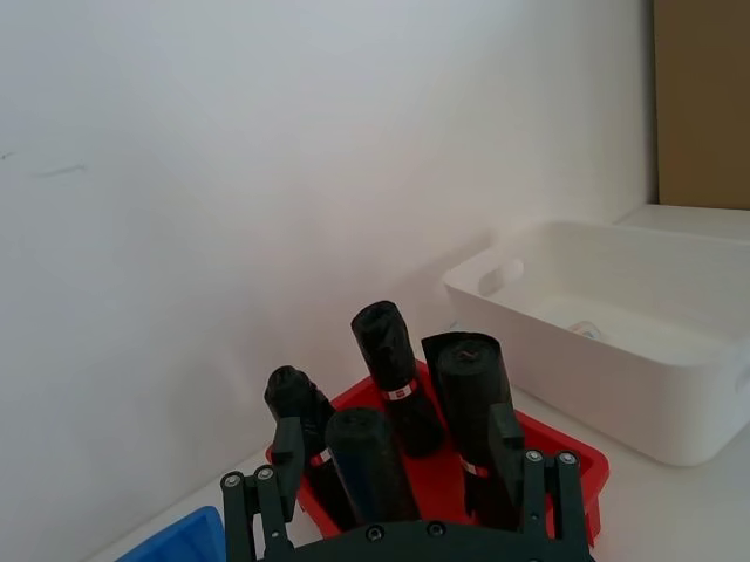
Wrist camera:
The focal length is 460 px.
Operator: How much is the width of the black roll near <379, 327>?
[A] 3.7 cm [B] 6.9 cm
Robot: [A]
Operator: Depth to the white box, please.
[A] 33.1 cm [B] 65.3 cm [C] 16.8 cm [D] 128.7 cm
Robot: [A]
